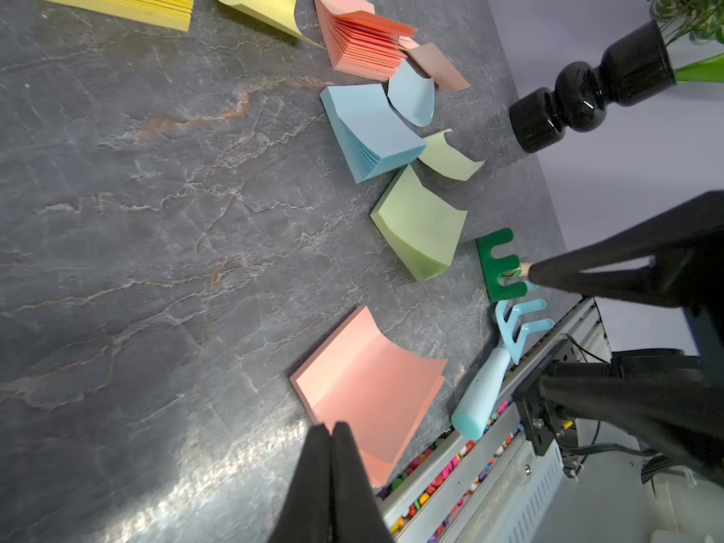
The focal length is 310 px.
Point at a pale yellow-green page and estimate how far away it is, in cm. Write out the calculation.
Pixel: (440, 155)
Endpoints: (427, 136), (469, 177)
Apparent size = sqrt((469 - 427)**2 + (177 - 136)**2) = 59 px
Real size ~ 6.4 cm
Distance = focal length * real size / apparent size = 310 * 6.4 / 59 = 33.6 cm
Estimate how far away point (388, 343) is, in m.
0.23
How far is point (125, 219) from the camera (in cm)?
15.3
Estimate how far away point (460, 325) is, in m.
0.31
